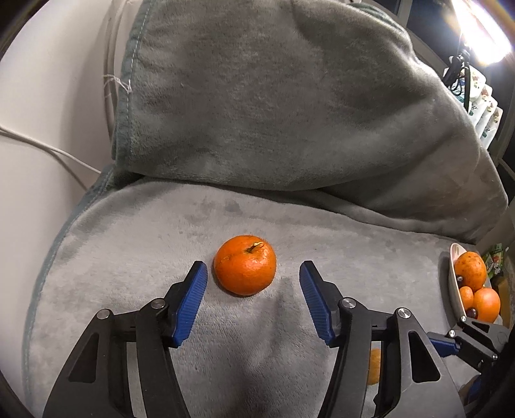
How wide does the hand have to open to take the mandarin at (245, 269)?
4.1 centimetres
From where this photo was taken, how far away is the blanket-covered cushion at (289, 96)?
13.2 centimetres
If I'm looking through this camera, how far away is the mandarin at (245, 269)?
11.3 centimetres
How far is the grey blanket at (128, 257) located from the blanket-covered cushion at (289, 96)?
16.9 centimetres
